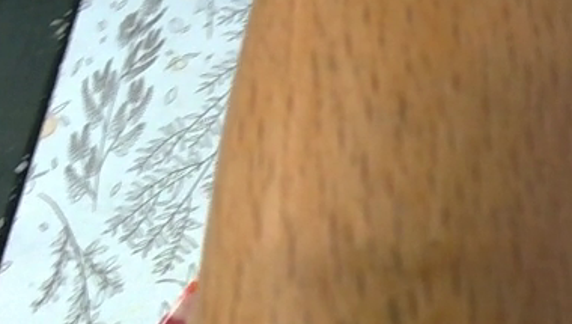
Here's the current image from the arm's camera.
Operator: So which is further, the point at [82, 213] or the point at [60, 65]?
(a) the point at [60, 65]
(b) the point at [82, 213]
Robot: a
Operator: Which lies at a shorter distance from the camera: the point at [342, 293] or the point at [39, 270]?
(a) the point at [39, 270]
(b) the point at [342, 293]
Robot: b
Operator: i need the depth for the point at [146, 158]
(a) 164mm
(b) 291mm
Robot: b
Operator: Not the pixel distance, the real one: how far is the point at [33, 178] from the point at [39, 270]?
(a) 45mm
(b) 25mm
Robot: a
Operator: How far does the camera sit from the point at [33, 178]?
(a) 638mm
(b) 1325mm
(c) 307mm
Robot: c
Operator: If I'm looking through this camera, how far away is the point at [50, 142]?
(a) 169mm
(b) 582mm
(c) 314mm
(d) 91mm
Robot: c
